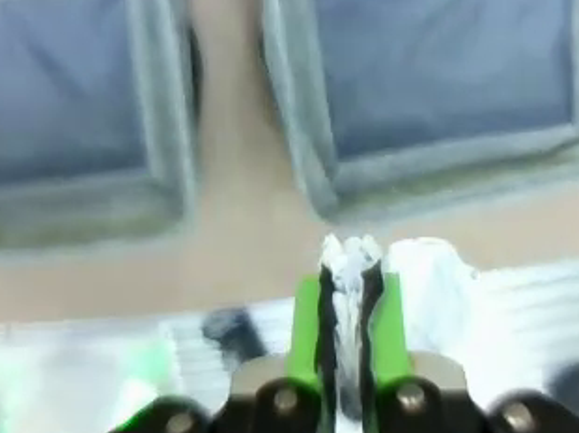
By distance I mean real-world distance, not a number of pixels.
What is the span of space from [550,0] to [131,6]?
1.092 feet

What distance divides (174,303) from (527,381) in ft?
1.637

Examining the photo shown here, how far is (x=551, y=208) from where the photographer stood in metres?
0.579

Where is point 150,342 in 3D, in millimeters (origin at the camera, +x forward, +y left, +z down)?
(762, 159, 147)

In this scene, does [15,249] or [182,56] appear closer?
[182,56]

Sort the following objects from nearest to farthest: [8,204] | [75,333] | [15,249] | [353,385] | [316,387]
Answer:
[316,387], [353,385], [15,249], [8,204], [75,333]

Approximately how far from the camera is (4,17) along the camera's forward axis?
482mm

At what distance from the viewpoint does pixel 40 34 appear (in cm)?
48.9

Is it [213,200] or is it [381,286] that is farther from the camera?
[213,200]

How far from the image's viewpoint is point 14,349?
764mm

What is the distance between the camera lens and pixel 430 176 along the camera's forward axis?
1.784 ft

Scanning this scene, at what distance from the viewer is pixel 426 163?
54.9cm

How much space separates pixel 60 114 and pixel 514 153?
0.374 meters

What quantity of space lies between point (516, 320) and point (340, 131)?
406mm

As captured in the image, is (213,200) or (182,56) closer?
(182,56)

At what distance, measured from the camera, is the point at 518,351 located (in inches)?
32.16

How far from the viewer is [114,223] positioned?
0.522m

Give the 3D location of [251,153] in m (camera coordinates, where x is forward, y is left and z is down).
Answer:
(0.543, 0.031, -0.050)

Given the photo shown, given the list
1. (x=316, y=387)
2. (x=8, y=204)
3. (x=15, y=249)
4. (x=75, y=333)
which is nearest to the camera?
(x=316, y=387)

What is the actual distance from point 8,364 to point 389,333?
74.7cm

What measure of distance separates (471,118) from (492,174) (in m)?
0.052

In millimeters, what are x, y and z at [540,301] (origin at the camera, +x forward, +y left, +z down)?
(790, -306, 109)

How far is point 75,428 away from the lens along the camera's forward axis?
2.156ft
